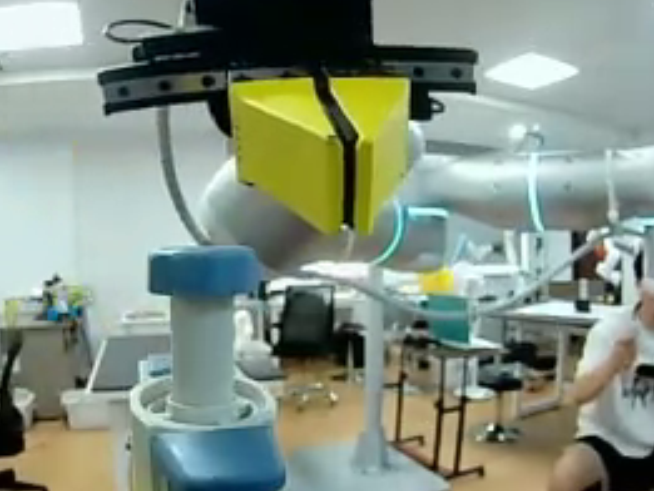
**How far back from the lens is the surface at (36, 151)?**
I'd estimate 4597 mm.

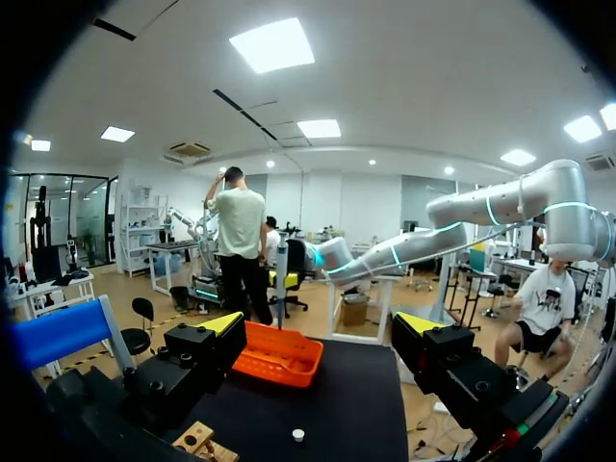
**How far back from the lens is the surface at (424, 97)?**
I'd estimate 1651 mm.

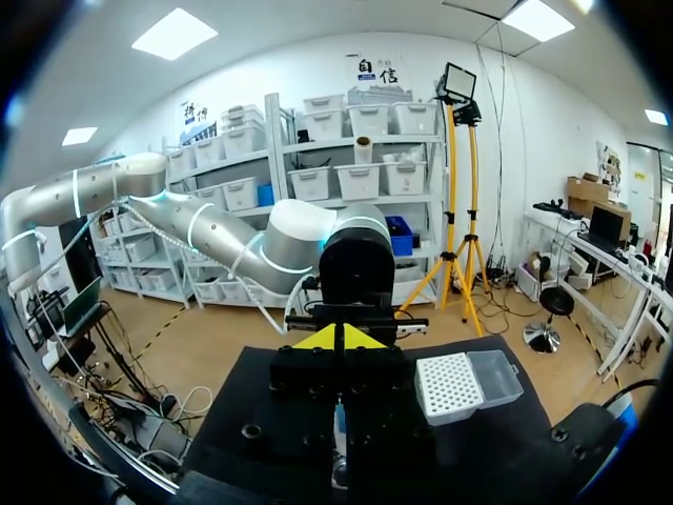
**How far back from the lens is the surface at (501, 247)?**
I'd estimate 1980 mm.

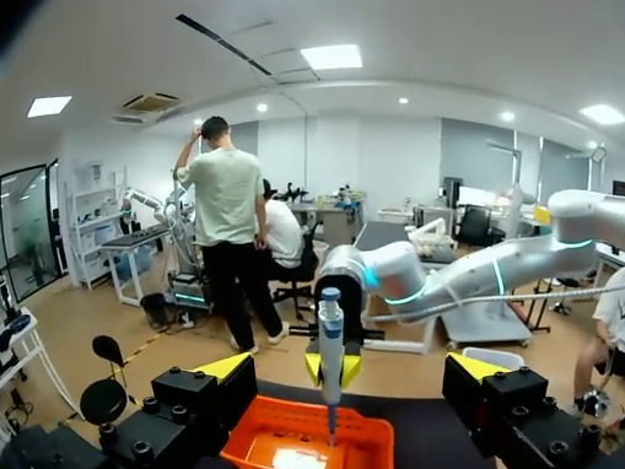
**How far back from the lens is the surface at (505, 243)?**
I'd estimate 407 mm.

